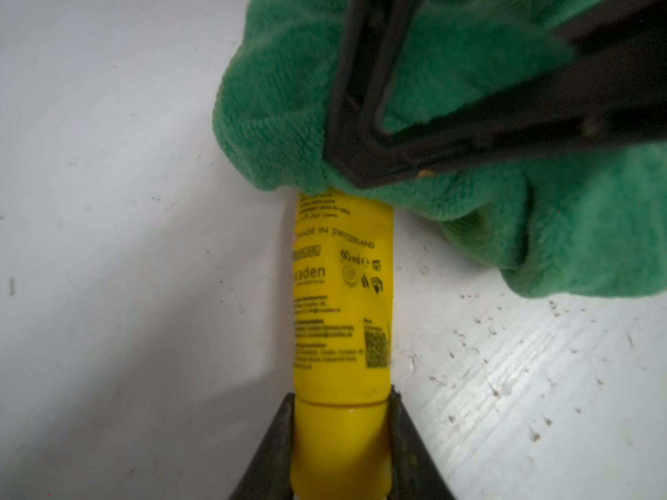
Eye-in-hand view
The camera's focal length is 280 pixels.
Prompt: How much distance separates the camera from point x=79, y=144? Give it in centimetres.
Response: Depth: 13.2 cm.

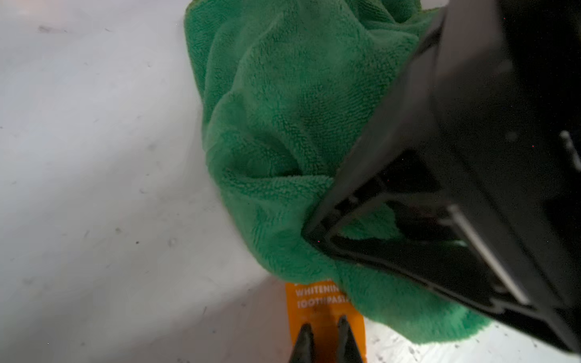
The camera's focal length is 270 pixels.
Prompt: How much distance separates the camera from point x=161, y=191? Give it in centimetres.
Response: Depth: 13.6 cm.

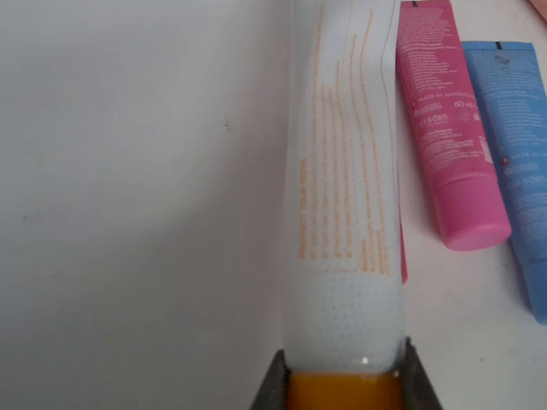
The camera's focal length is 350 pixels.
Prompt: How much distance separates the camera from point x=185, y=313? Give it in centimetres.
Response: Depth: 16.0 cm.

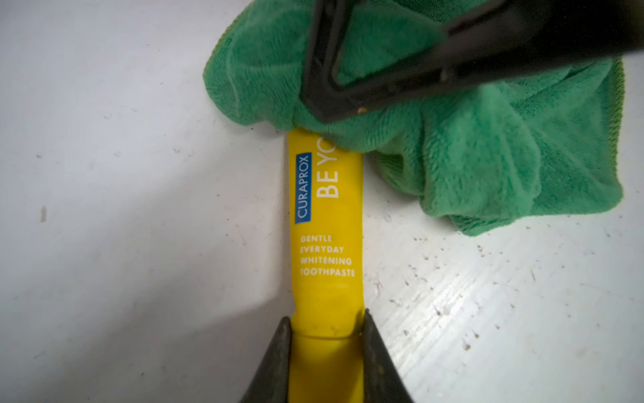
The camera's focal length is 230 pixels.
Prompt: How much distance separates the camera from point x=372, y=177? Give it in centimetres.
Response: Depth: 12.0 cm.

